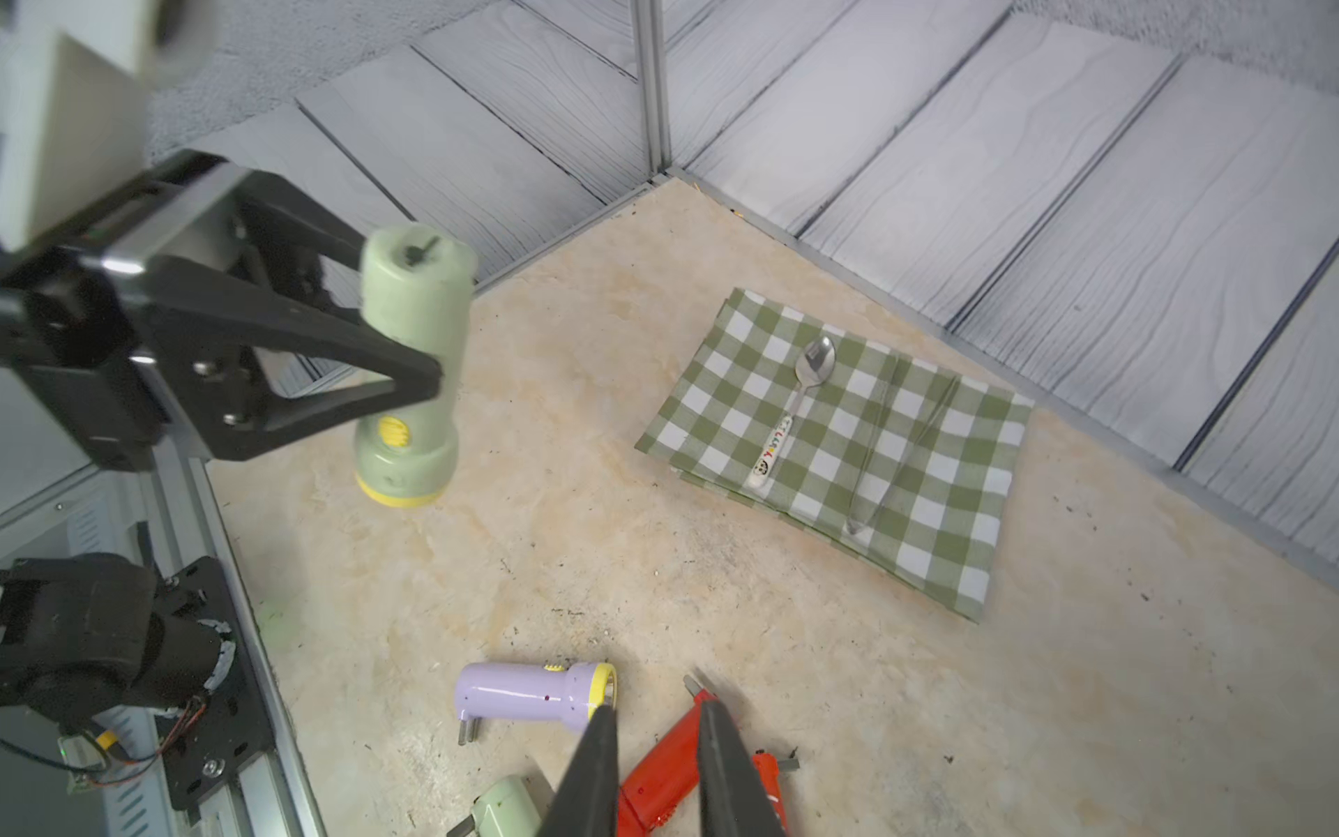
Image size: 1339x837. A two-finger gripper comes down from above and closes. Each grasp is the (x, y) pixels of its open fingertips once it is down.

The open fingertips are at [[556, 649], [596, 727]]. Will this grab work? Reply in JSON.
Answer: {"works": true}

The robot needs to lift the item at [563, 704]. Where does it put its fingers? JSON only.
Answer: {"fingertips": [[538, 650], [541, 740]]}

